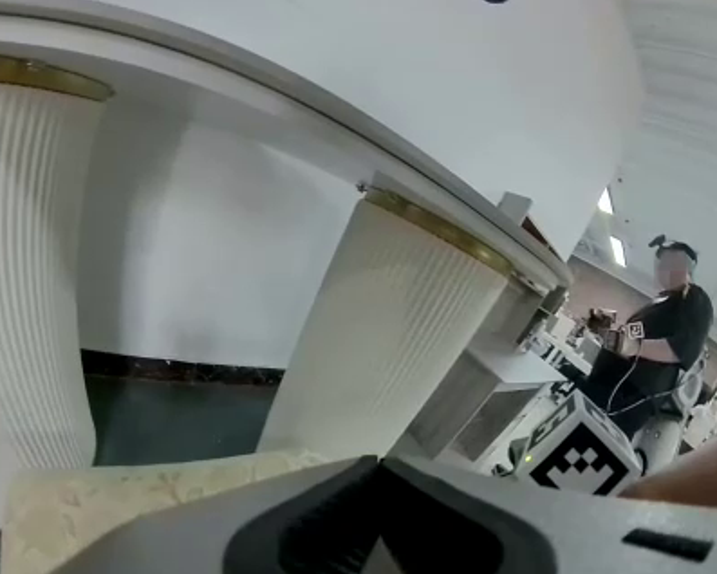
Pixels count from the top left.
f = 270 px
Q1. Which is nearest the camera out of the surface at (190,170) and the surface at (342,360)?
A1. The surface at (342,360).

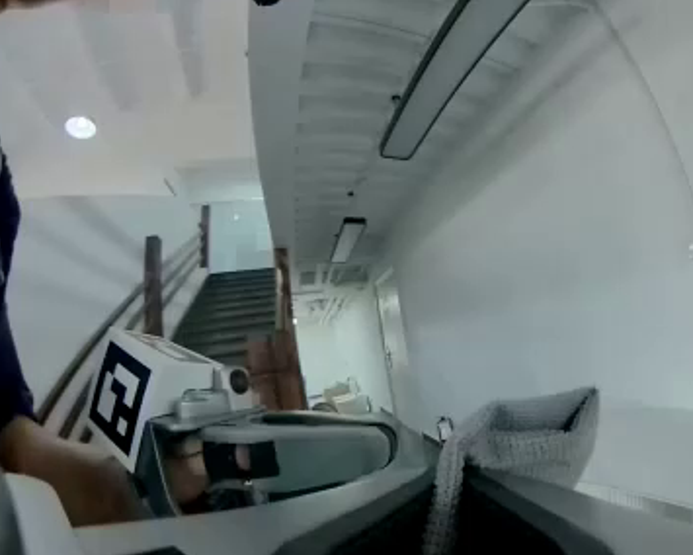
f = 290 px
Q2. Which is nearest the camera out of the surface at (369,358) and the surface at (590,79)?
A2. The surface at (590,79).

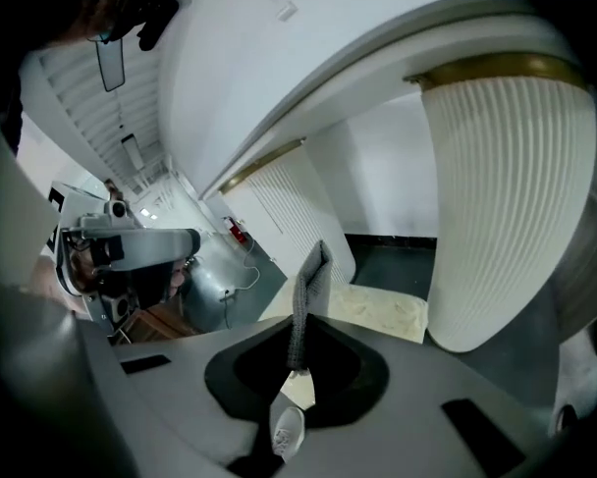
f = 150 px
Q3. Which is nearest the camera out of the surface at (297,344) and the surface at (342,157)?
A3. The surface at (297,344).

